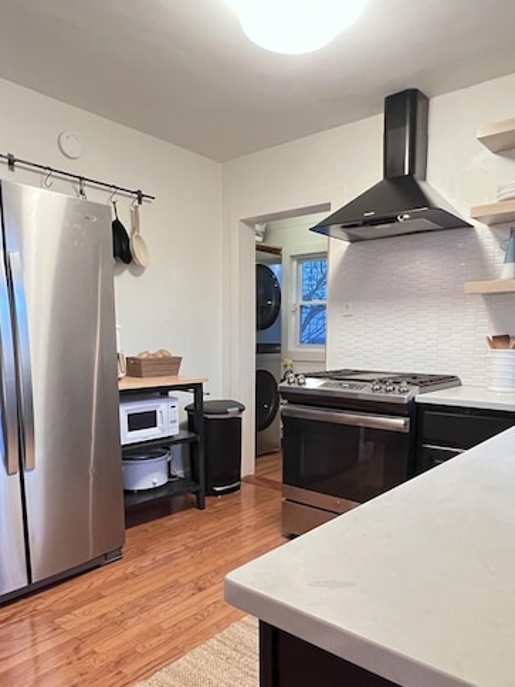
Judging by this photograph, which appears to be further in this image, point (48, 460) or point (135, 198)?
point (135, 198)

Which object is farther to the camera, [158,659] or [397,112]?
[397,112]

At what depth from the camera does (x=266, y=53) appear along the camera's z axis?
2.55 metres

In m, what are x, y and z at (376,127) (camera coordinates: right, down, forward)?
(0.74, -1.28, 3.23)

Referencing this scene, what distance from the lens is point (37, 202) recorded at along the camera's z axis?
222 centimetres

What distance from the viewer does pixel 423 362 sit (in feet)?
9.83

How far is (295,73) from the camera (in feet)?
8.94

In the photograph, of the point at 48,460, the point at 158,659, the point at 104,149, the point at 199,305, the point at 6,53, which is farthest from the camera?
the point at 199,305

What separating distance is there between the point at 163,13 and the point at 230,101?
838 millimetres

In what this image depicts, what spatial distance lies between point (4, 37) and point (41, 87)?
47 centimetres

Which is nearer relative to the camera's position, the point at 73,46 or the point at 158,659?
the point at 158,659

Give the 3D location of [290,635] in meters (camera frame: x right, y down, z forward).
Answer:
(0.04, 0.34, 0.53)

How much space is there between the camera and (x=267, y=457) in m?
4.88

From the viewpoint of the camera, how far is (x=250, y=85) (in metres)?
2.88

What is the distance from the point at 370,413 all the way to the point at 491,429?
555mm

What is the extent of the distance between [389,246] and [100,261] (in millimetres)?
1757

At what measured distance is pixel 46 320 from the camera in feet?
7.26

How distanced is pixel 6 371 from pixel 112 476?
757 mm

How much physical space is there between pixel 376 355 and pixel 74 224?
1.93 m

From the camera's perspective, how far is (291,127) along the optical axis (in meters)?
3.44

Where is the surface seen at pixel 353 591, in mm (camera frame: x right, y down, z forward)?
(107, 277, 507)

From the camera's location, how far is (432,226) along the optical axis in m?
2.84

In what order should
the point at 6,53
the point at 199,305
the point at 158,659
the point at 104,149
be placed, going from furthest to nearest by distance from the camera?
the point at 199,305
the point at 104,149
the point at 6,53
the point at 158,659
